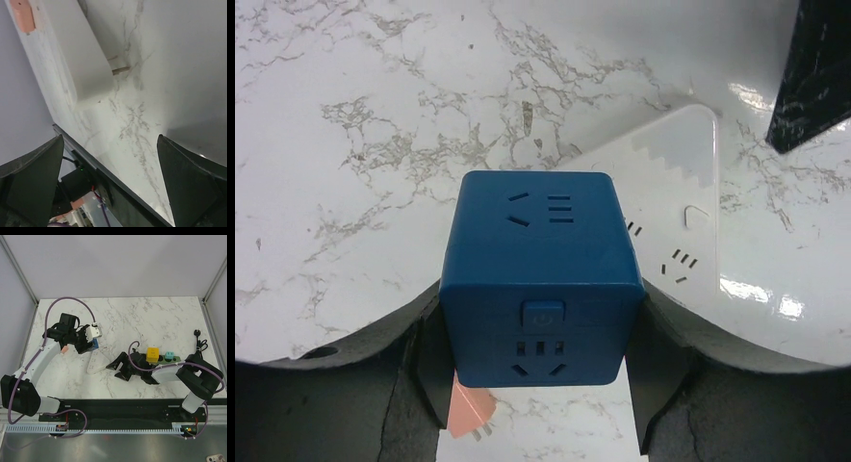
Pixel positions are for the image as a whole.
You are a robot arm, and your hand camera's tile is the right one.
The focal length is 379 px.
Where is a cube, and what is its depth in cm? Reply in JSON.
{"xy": [541, 250], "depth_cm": 11.4}
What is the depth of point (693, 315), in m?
0.10
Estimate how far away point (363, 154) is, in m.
0.33
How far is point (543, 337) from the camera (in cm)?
11.8
